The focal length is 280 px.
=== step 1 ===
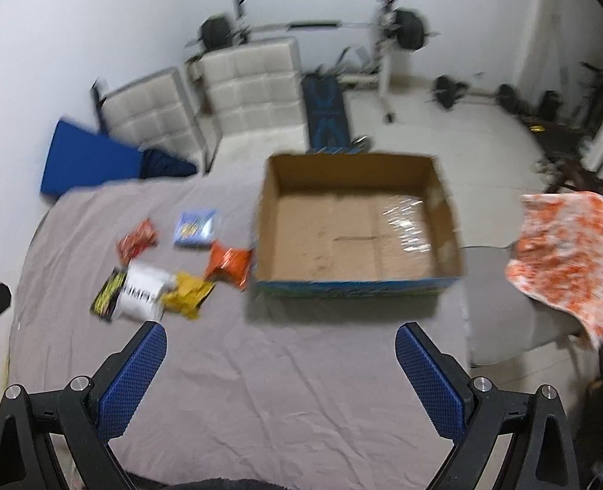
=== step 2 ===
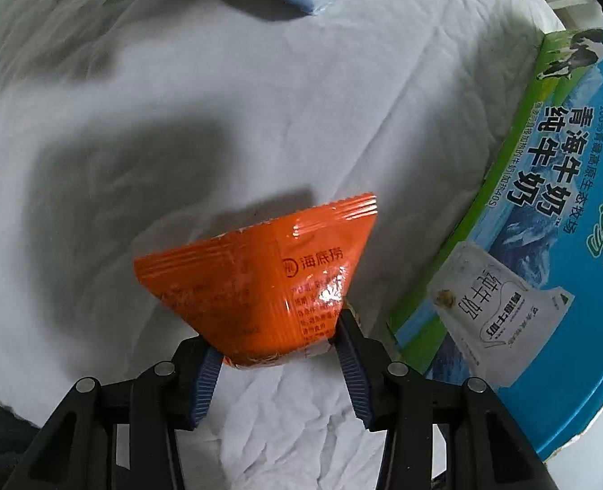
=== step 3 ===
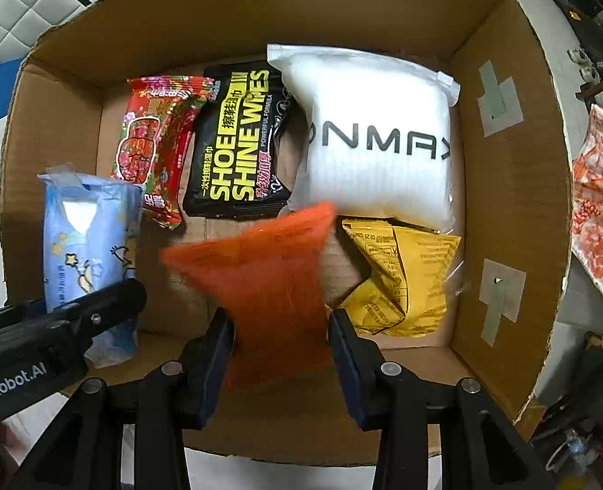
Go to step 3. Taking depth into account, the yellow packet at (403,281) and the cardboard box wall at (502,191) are 8.8 cm apart.
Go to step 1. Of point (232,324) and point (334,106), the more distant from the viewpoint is point (334,106).
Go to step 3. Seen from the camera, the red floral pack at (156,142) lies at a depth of 15.9 cm.
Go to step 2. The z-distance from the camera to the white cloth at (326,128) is 11.8 cm.
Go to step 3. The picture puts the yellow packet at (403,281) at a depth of 15.3 cm.
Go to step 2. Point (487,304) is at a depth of 9.3 cm.
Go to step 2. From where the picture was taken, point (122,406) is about 5.7 cm away.
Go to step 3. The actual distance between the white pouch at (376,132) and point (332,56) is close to 5.9 cm.
